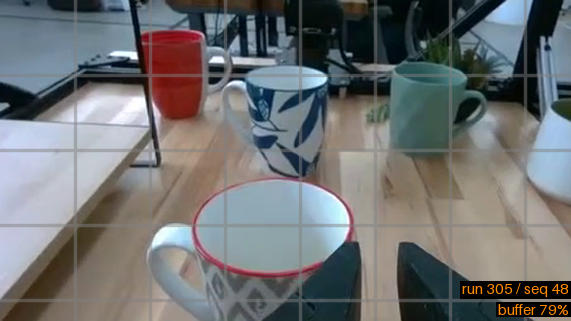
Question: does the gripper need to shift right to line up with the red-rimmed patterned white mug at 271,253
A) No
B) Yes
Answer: A)

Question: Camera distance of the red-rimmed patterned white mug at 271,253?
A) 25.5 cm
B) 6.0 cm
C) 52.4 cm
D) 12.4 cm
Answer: A)

